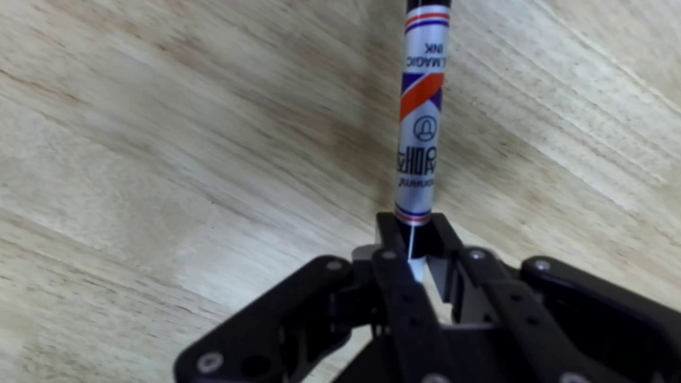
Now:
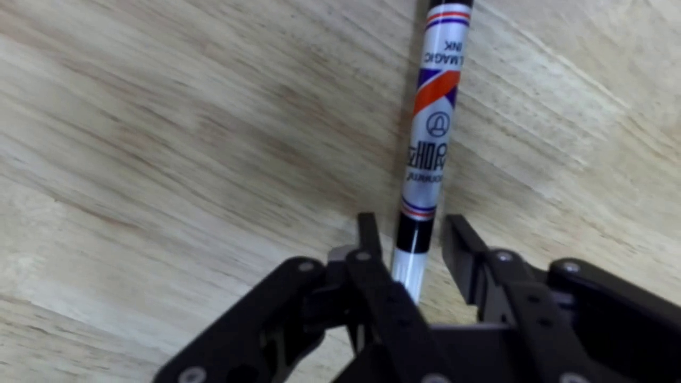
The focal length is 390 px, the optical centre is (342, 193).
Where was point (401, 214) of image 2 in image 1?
moved
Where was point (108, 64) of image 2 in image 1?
[269, 92]
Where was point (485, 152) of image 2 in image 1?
[579, 170]
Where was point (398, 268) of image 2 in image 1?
hidden
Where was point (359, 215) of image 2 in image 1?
moved
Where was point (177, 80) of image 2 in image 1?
[323, 105]
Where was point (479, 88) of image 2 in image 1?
[579, 114]
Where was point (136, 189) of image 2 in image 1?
[279, 195]
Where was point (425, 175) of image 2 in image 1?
moved
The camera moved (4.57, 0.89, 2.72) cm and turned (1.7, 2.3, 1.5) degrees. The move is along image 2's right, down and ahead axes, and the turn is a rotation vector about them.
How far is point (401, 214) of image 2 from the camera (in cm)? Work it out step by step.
Same point in image 1: it moved, so can't triangulate
Estimated depth ≈ 16.1 cm
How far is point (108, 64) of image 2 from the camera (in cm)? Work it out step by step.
Same point in image 1: (269, 92)
Lens distortion: small
With the camera's turn undone = (269, 92) rotated by (-1.7, -2.3, -1.5) degrees = (251, 106)
Disparity in x = 251 - 108 = 143 px
Pixels from centre = 251 - 342 = -91 px
Depth = (focal length * move right - pixels from centre * move ahead) / disparity = (390 * 4.57 - (-91) * 2.72) / 143 = (1782.3 - (-247.52)) / 143 = 2029.82 / 143 = 14.2 cm
